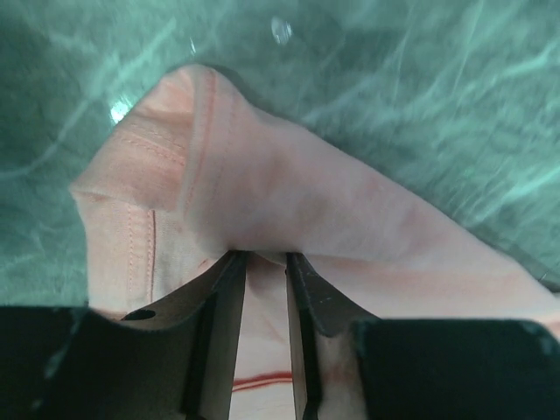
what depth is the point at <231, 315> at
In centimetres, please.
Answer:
~11.8 cm
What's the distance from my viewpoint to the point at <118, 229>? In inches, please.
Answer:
~5.6 in
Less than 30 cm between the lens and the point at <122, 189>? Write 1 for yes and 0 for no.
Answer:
1
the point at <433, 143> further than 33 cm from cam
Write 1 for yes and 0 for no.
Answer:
0
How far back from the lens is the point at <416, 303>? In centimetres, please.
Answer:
~18.2 cm
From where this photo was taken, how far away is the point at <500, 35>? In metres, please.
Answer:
~0.118 m
